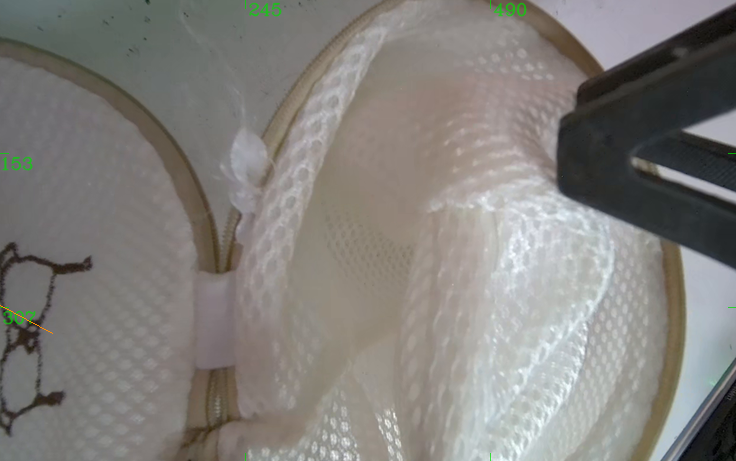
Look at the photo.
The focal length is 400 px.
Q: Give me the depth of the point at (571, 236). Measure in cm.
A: Around 10 cm.
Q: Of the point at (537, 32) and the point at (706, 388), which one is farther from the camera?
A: The farther one is the point at (706, 388).
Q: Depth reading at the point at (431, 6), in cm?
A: I'd estimate 10 cm.
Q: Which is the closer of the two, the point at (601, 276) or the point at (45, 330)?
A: The point at (601, 276), it seems.
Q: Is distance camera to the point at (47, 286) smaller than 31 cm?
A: Yes.
